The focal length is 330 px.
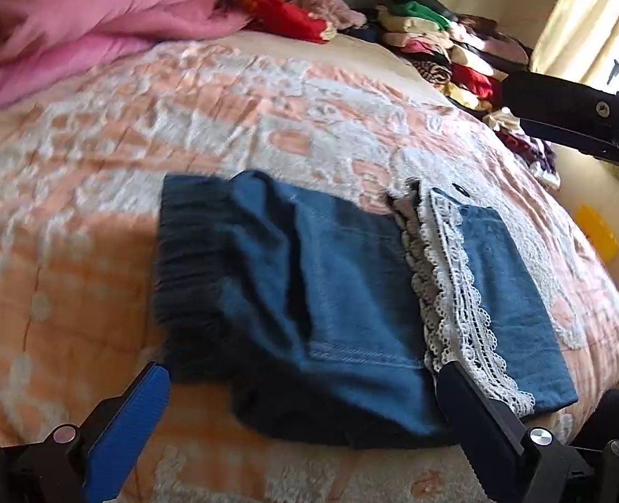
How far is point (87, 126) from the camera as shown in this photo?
0.865ft

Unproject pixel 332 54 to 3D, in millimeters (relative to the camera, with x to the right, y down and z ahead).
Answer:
(75, -620, 906)

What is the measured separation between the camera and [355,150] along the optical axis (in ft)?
1.219

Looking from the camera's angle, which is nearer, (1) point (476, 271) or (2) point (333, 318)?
(2) point (333, 318)

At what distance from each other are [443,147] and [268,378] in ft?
1.671

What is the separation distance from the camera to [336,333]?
15.6cm

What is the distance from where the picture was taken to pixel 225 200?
15.7 centimetres

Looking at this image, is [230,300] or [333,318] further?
[333,318]

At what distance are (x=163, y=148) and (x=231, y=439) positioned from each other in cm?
24.9

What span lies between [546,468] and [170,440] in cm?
15.3

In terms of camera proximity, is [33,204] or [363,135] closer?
[33,204]

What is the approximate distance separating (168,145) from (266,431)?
255mm

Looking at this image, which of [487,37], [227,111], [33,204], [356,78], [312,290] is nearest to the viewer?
[312,290]

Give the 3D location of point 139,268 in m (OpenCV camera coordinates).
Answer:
(-0.100, 0.008, 0.176)

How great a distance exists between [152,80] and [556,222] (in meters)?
0.676

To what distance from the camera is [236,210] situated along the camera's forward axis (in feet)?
0.517

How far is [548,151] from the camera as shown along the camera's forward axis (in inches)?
54.10

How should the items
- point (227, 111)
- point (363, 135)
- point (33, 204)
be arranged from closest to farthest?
point (33, 204), point (227, 111), point (363, 135)

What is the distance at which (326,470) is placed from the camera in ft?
0.490

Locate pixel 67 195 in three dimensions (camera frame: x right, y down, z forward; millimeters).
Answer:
(-182, -47, 200)

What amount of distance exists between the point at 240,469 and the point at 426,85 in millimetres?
1224

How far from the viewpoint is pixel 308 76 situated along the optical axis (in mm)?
560

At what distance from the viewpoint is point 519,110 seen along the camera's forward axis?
9.4 centimetres
